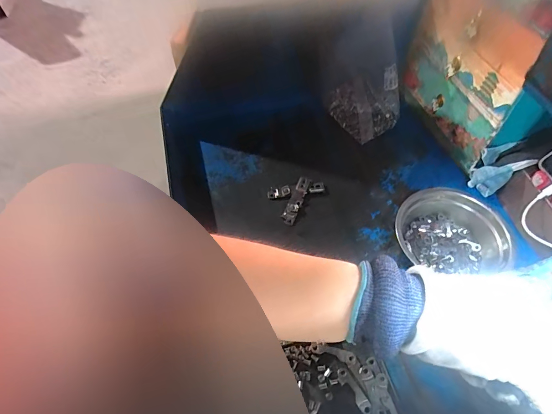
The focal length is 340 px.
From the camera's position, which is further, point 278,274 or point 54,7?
point 54,7

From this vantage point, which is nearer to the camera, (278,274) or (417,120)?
(278,274)

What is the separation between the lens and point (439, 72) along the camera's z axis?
1.817ft

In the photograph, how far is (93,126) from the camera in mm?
1475

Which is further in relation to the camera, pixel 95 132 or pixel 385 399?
pixel 95 132

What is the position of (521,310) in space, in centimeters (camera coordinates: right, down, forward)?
(16.3, 6.9, 21.6)

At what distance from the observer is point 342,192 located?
0.524m

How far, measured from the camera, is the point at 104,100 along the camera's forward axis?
5.066 ft

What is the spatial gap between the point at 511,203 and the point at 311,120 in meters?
0.342

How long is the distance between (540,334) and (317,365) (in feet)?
0.622

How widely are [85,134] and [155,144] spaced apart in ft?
1.073

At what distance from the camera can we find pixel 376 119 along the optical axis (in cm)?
60.4

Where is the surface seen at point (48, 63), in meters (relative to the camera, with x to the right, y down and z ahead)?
(-1.025, -0.645, 1.624)

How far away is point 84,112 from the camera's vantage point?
153.4 cm

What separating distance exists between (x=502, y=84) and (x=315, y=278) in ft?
1.331

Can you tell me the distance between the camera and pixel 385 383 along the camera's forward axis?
12.39 inches

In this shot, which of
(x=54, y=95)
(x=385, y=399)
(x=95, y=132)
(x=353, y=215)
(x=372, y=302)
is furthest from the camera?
(x=54, y=95)

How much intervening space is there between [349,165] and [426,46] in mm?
245

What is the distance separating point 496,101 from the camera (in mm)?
455

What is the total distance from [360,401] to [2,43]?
2108 mm

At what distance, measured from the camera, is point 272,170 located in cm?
55.4

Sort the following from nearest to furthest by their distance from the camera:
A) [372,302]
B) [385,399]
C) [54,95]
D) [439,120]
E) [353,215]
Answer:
[372,302] → [385,399] → [353,215] → [439,120] → [54,95]

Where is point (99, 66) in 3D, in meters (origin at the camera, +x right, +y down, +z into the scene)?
(-0.829, -0.662, 1.686)
